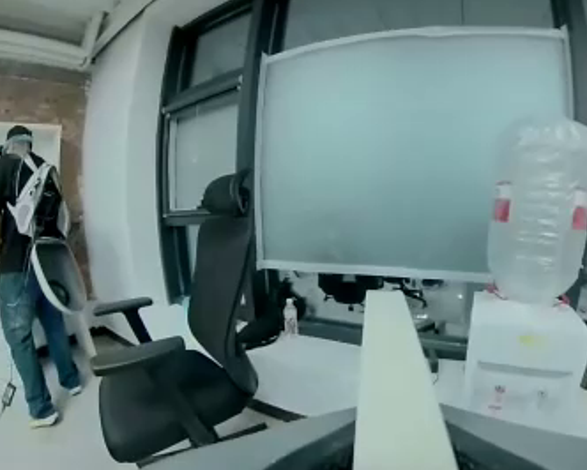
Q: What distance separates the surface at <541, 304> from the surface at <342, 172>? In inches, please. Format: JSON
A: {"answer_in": 43.6}
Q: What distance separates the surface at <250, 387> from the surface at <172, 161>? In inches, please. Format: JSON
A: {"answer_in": 72.5}
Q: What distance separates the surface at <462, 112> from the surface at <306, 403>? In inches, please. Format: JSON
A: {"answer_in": 62.7}
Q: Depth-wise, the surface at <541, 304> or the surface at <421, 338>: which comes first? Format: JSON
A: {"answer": "surface at <541, 304>"}
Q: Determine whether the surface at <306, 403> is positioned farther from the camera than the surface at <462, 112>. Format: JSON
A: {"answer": true}
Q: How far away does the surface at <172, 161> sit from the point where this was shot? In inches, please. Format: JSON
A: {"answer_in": 85.2}
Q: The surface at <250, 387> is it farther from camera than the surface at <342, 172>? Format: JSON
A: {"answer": false}
